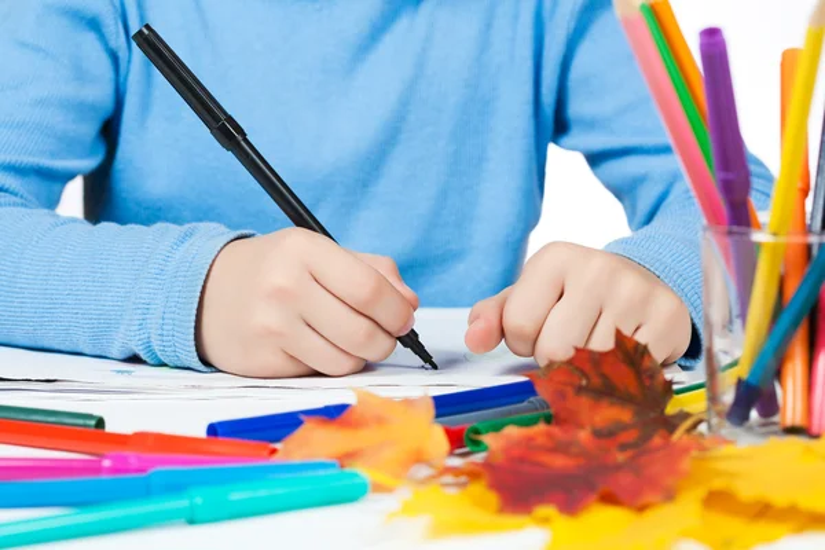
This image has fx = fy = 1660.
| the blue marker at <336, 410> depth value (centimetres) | 50.5 |
